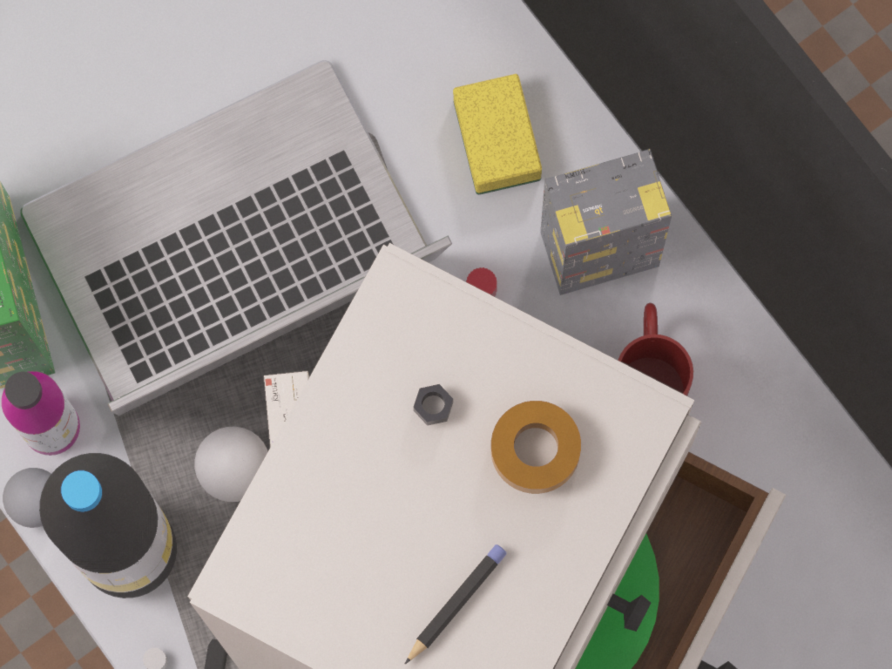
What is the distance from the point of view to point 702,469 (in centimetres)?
217.9

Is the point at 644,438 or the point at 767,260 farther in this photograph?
the point at 767,260

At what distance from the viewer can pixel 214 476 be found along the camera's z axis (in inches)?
98.08

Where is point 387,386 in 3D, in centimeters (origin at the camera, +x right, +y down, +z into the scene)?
(-4.3, 3.8, 207.3)

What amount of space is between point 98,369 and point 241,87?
0.297 metres

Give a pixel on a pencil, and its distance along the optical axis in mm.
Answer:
(457, 601), 2027 mm

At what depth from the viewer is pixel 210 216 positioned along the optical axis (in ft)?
8.506

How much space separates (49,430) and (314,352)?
0.259 metres

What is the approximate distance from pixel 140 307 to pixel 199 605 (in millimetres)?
587

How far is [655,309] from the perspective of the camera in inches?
98.95

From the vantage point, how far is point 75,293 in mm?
2579

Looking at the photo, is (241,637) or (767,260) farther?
(767,260)

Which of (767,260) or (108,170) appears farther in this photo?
(767,260)

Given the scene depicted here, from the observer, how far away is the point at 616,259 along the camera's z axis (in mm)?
2516

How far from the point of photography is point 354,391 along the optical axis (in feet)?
6.800

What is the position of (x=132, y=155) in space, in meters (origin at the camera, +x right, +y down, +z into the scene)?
(-0.287, -0.164, 2.608)

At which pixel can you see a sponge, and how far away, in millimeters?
[497,134], 2585 millimeters

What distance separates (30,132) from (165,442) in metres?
0.319

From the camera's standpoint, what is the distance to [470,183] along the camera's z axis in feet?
8.574
